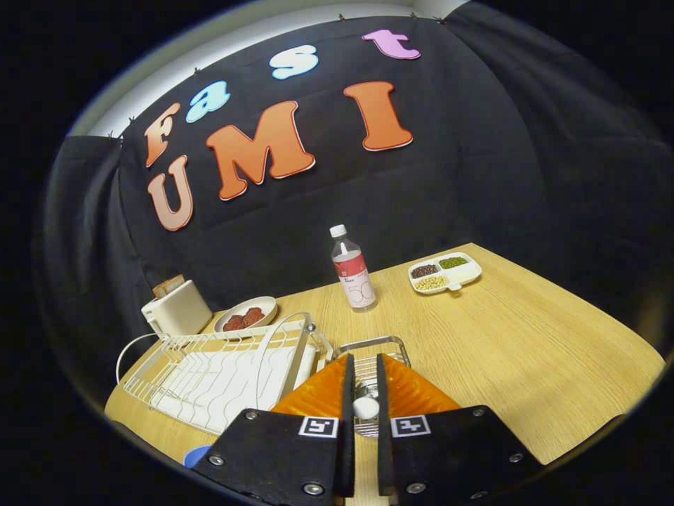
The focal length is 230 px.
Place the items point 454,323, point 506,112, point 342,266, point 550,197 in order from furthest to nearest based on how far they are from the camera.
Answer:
point 550,197 > point 506,112 > point 342,266 > point 454,323

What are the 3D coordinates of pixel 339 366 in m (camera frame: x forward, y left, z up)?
(0.123, 0.000, -0.078)

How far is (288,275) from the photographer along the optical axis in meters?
0.728

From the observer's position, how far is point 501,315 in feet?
0.860

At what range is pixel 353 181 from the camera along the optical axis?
0.621m

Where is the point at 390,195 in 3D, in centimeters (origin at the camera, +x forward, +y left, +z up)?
(62.0, -14.8, 18.7)

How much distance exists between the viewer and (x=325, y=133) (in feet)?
1.921

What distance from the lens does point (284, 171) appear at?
0.631 meters

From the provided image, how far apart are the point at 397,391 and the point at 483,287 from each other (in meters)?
0.350

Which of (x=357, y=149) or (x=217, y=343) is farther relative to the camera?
(x=357, y=149)

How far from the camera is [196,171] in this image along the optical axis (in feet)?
2.162

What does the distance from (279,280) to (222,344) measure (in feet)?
1.088

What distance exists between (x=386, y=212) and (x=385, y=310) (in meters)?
0.348

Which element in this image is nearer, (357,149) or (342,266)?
(342,266)

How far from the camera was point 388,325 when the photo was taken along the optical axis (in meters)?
0.354

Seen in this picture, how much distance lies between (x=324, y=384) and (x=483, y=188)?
28.25 inches

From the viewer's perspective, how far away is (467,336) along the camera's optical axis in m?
0.258
